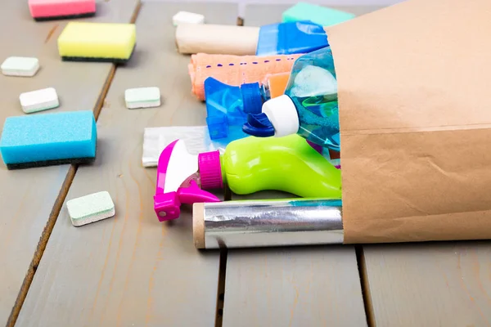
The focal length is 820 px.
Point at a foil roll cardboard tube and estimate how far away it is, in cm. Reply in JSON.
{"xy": [267, 223], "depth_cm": 78.0}
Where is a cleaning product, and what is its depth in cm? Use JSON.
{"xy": [242, 172], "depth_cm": 83.7}
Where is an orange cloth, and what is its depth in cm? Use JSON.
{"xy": [235, 69], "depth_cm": 100.7}
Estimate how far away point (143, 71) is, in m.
1.092
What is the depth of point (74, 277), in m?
0.771
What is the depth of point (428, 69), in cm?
77.3
